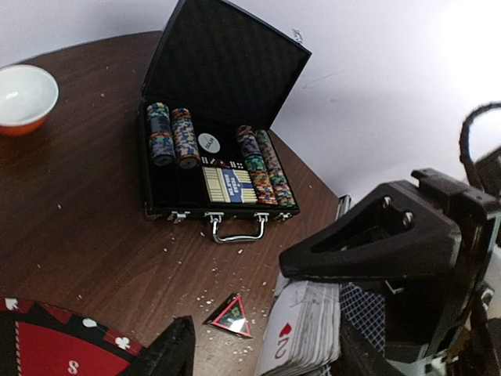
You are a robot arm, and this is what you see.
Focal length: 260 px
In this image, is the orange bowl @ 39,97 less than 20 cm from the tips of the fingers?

no

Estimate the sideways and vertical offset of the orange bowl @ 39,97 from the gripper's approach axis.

left 31.1 cm; up 10.1 cm

